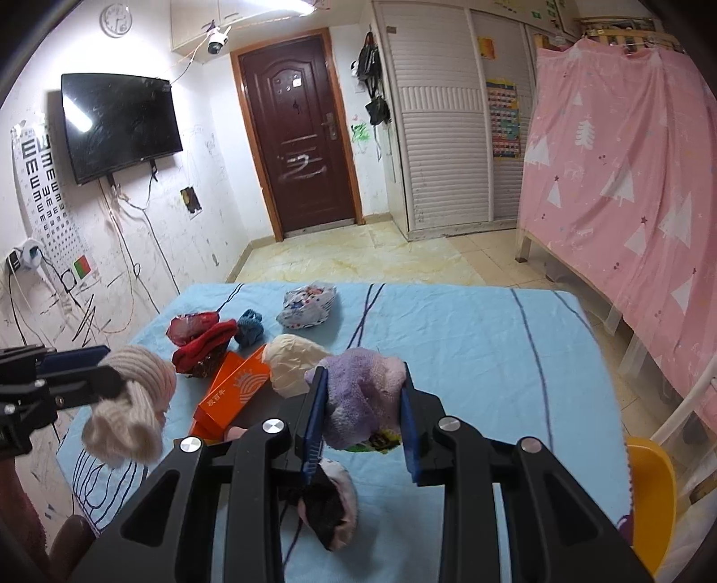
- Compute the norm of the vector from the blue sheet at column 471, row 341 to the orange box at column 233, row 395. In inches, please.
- ~8.0 in
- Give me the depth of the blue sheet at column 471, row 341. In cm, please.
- I'd say 23.6 cm.
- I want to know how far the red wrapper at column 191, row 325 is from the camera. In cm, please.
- The depth is 24.3 cm.
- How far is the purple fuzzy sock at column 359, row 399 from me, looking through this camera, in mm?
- Its depth is about 100 mm.
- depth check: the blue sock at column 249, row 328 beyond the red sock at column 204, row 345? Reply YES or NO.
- YES.
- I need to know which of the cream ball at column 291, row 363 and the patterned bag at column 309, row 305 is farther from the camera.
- Looks like the patterned bag.
